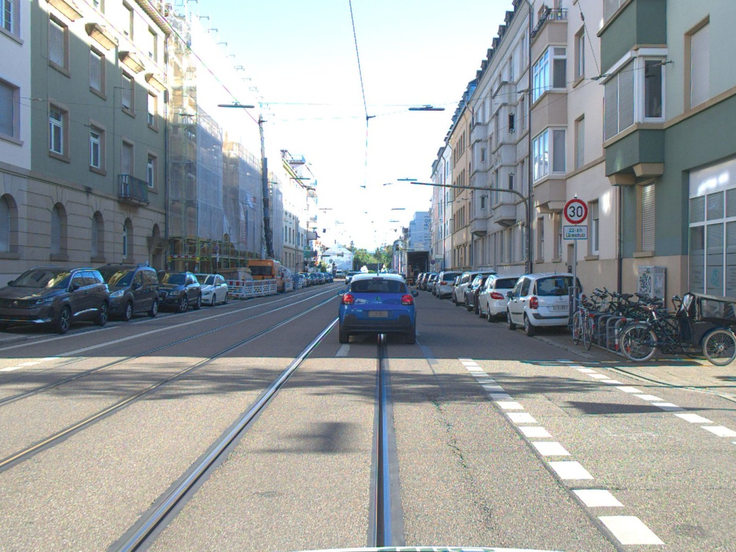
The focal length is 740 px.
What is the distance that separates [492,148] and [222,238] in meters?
19.2

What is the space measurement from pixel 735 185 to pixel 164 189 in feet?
107

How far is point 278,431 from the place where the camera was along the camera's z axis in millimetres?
7215

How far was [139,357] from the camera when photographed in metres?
13.4

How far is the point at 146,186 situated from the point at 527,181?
1955cm

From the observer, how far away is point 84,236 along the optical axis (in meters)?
31.0

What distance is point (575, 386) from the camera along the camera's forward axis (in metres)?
9.84

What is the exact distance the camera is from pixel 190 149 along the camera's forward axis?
4239 cm

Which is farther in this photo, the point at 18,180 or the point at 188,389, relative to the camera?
the point at 18,180

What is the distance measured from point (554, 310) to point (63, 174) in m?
19.9

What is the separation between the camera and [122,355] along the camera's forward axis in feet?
45.0

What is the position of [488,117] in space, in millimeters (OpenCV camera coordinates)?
(8744, -10967, 53348)

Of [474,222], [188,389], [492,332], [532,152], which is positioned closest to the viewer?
[188,389]

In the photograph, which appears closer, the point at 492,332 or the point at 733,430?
the point at 733,430

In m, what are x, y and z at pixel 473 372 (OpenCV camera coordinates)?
(1.61, 1.41, 11.29)

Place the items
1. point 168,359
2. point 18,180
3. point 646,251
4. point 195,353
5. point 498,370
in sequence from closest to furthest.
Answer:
point 498,370, point 168,359, point 195,353, point 646,251, point 18,180

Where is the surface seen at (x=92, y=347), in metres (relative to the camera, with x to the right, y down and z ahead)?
(-5.52, 1.38, 15.14)

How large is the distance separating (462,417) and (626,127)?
51.0 feet

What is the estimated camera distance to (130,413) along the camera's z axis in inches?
316

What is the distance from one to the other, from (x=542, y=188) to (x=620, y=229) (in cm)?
893

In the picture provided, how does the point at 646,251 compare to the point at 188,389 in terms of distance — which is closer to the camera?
the point at 188,389

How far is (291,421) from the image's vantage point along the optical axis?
766 cm

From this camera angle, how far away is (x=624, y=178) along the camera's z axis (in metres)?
22.3
